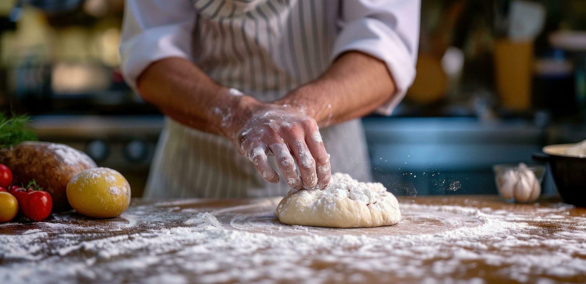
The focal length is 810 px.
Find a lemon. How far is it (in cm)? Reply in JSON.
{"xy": [99, 192], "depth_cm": 115.9}
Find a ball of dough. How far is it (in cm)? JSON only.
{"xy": [340, 205], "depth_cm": 112.3}
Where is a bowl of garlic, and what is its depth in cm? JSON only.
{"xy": [518, 181], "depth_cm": 132.4}
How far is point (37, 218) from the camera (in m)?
1.16
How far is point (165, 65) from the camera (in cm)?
143.2
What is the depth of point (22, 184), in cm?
119.1
